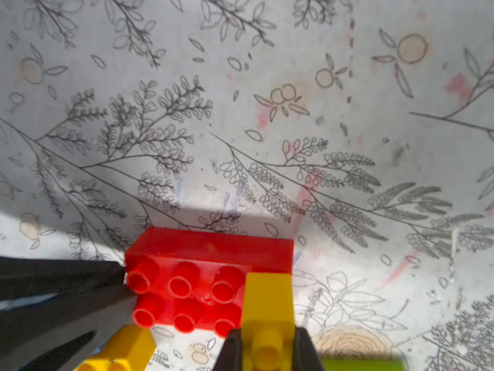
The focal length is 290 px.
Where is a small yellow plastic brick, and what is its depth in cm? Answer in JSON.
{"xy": [269, 328], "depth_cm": 8.3}
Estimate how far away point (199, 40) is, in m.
0.10
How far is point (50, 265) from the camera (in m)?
0.10
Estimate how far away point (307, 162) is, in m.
0.11
